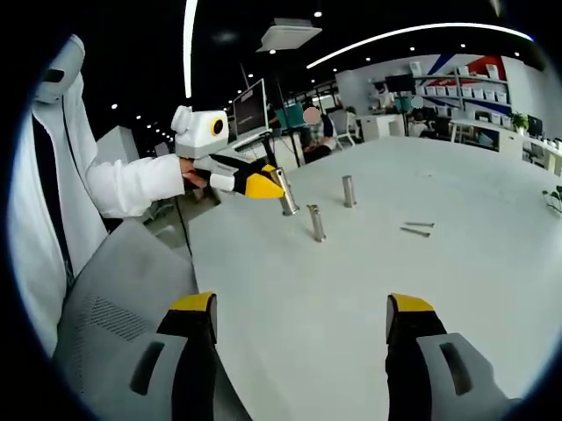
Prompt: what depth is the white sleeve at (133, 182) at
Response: 20.3 cm

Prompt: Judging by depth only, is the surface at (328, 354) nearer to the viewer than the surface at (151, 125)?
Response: Yes

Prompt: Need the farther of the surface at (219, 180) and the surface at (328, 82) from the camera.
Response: The surface at (328, 82)

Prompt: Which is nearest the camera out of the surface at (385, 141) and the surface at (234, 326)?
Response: The surface at (234, 326)

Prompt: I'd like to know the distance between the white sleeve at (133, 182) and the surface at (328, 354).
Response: 33.8 cm

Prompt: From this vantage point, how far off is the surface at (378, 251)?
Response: 24.4 cm

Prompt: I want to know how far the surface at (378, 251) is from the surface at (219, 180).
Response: 24.0 cm

